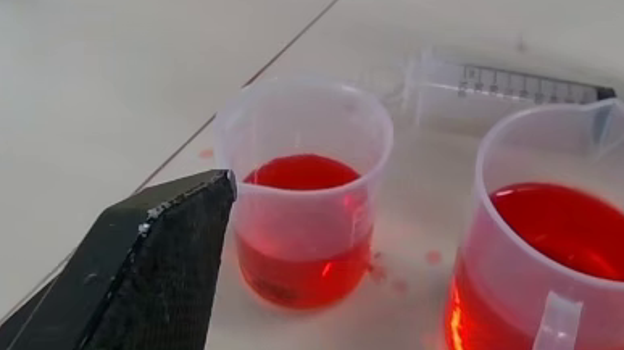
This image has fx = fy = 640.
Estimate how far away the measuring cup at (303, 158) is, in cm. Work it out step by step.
Physical size ≈ 10.6 cm
Edges: (303, 78), (303, 308)
Size in the image = 308 - 78 = 230 px
Distance from the camera = focal length × physical size / size in the image = 640 × 10.6 / 230 = 29.5 cm
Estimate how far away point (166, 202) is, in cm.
8.0
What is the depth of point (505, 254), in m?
0.216
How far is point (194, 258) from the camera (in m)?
0.083
